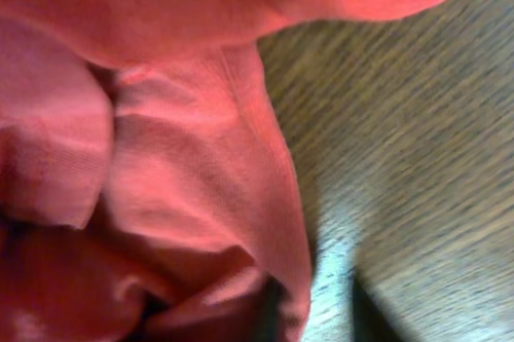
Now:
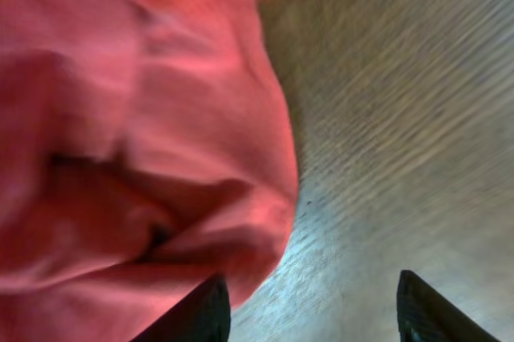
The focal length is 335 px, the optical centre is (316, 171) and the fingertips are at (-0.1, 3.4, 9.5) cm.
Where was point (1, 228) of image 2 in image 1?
out of view
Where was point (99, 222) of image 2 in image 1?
[79, 300]
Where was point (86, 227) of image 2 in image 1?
[63, 306]
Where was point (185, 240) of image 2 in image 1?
[183, 315]
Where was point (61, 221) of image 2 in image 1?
[31, 303]
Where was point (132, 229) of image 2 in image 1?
[121, 304]
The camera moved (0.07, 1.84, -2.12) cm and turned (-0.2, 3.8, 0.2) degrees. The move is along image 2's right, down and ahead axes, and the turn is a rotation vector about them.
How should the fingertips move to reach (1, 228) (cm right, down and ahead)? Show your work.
Match in image 1: out of view, so can't triangulate
Depth ~ 9.6 cm
Right of the camera = (x - centre x) * depth / focal length = (1 - 316) * 9.6 / 335 = -9.0 cm
Down from the camera = (y - centre y) * depth / focal length = (228 - 171) * 9.6 / 335 = 1.6 cm
Offset = (right, down, depth) - fingertips = (-9.0, 1.6, 9.6) - (-0.1, 3.4, 9.5) = (-8.9, -1.8, 0.1) cm
Between the fingers? no
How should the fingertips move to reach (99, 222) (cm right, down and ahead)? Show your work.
Match in image 1: (79, 300)
Lens distortion: small
Without the rotation = (79, 300) rotated by (0.2, -3.8, -0.2) degrees = (45, 306)
Shift in y = 306 - 222 = 84 px
Pixels from centre = 306 - 171 = 135 px
Depth = (focal length * move down - pixels from centre * move ahead) / shift = (335 * 1.84 - 135 * (-2.12)) / 84 = (616.4 - (-286.2)) / 84 = 902.6 / 84 = 10.7 cm
Right of the camera = (x - centre x) * depth / focal length = (99 - 316) * 10.7 / 335 = -6.9 cm
Down from the camera = (y - centre y) * depth / focal length = (222 - 171) * 10.7 / 335 = 1.6 cm
Offset = (right, down, depth) - fingertips = (-6.9, 1.6, 10.7) - (-0.1, 3.4, 9.5) = (-6.8, -1.8, 1.2) cm
Between the fingers? no
